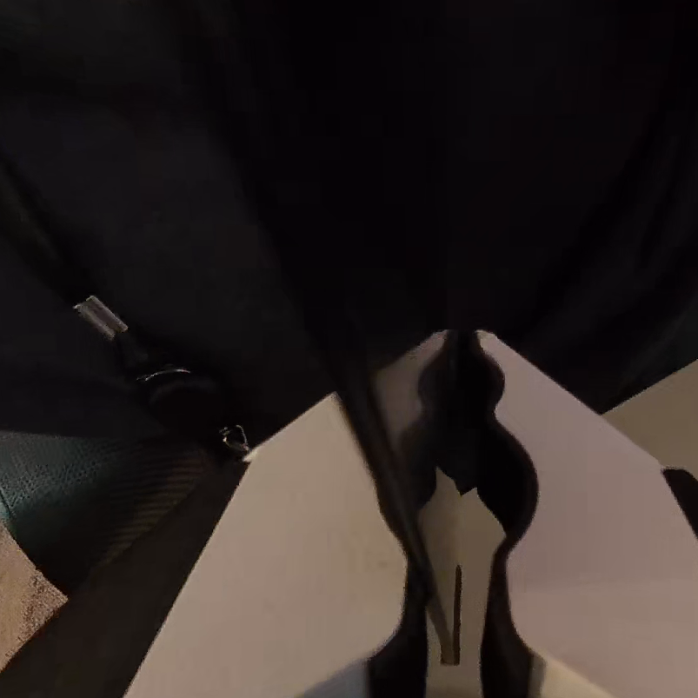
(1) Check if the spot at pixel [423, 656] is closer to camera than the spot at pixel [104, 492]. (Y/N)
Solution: Y
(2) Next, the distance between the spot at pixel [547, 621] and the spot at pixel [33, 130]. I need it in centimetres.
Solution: It's about 20.9 cm.
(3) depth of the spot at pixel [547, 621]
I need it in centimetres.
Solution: Roughly 6.9 cm from the viewpoint.
